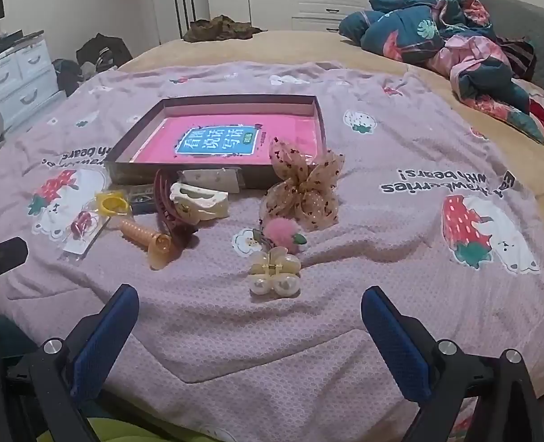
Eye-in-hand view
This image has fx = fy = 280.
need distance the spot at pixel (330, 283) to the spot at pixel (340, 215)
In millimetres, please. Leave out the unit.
92
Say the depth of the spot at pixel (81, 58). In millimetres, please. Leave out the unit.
1604
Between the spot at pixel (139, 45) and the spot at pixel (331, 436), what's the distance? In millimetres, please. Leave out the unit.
3673
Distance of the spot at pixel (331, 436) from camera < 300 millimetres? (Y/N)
Y
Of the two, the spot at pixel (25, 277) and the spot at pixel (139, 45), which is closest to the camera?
spot at pixel (25, 277)
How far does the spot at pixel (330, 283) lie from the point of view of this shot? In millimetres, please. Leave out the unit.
233
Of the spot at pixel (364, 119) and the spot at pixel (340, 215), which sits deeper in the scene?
spot at pixel (364, 119)
